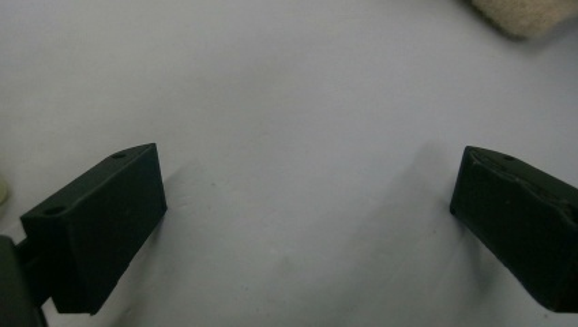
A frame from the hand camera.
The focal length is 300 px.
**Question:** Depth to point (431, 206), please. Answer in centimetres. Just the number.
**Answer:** 9.7

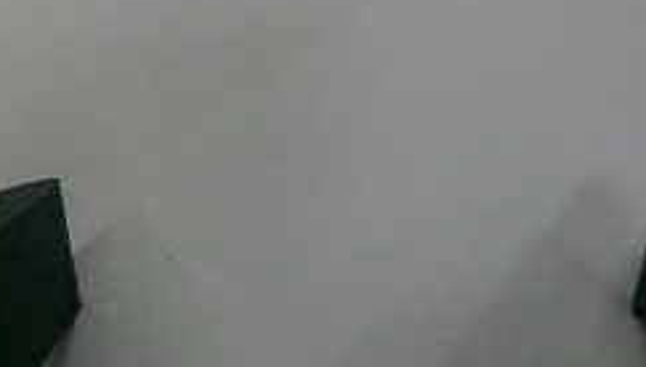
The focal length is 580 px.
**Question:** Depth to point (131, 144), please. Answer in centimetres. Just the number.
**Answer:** 10.8

